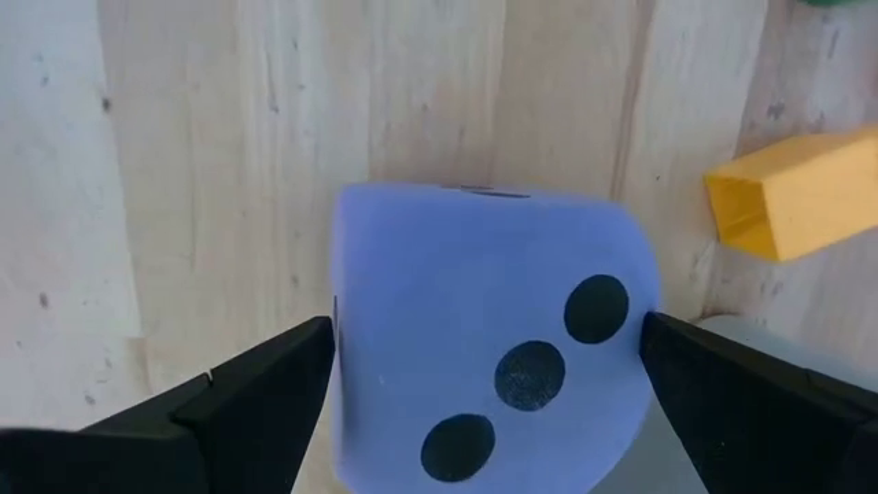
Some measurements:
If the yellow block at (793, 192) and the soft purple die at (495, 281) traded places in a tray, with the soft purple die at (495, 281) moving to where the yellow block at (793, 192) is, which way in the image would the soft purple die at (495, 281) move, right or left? right
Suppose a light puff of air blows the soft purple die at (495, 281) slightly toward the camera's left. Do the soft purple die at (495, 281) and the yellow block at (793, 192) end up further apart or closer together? further apart
